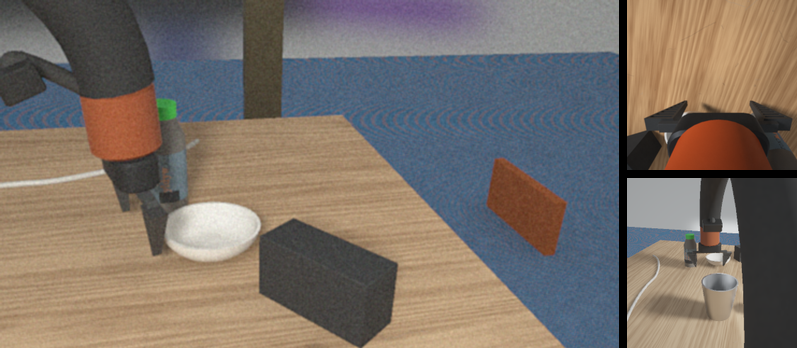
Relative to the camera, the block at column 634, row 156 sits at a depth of 16.5 centimetres.
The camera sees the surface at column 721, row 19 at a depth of 13.7 centimetres.
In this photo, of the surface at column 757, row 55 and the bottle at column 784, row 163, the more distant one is the surface at column 757, row 55.
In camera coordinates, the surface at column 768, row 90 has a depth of 16.4 centimetres.
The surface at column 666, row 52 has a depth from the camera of 15.6 centimetres.
